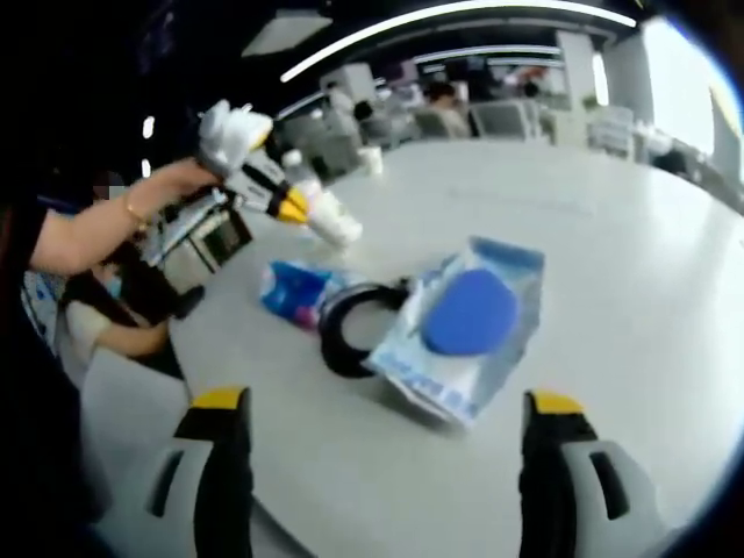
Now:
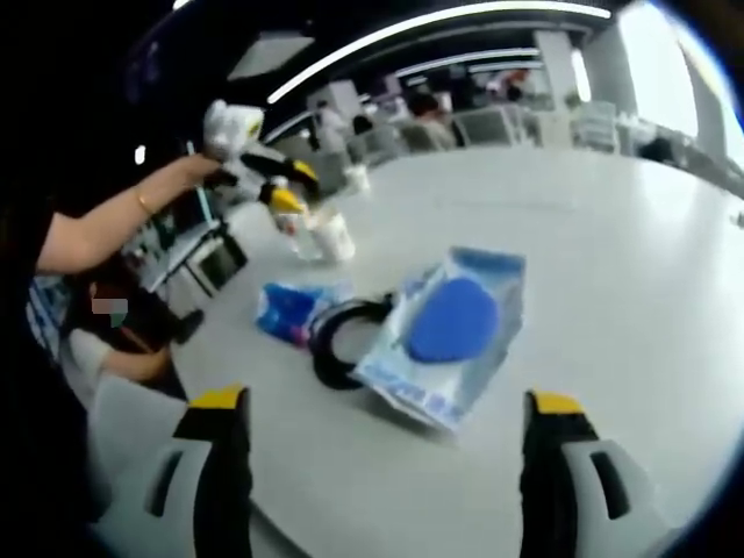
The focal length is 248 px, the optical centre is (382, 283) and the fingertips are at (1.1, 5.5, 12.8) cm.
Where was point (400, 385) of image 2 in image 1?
[416, 377]
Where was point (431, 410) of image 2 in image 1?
[449, 405]
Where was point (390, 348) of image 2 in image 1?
[405, 337]
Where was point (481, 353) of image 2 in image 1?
[499, 349]
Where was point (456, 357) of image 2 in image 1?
[474, 351]
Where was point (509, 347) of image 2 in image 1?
[527, 343]
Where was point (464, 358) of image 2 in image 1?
[482, 352]
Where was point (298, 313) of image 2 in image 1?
[306, 293]
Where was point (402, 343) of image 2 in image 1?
[419, 333]
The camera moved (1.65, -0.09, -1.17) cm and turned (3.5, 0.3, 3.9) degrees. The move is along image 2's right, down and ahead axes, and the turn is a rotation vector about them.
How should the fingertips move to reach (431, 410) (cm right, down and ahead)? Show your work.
Match in image 1: (449, 405)
Lens distortion: too large to triangulate
Estimated depth ≈ 16.5 cm
Right of the camera ≈ 3.7 cm
Down from the camera ≈ 9.6 cm
Offset = (right, down, depth) − fingertips = (3.7, 9.6, 16.5) − (1.1, 5.5, 12.8) = (2.6, 4.1, 3.7) cm
Would the fingertips close on that exact spot? no
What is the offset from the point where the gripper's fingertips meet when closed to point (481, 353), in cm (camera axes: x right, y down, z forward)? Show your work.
Match in image 1: (499, 349)
Lens distortion: too large to triangulate
Estimated depth ≈ 20.1 cm
Right of the camera ≈ 8.8 cm
Down from the camera ≈ 6.3 cm
Offset = (right, down, depth) − fingertips = (8.8, 6.3, 20.1) − (1.1, 5.5, 12.8) = (7.7, 0.8, 7.3) cm
Would the fingertips close on that exact spot? no
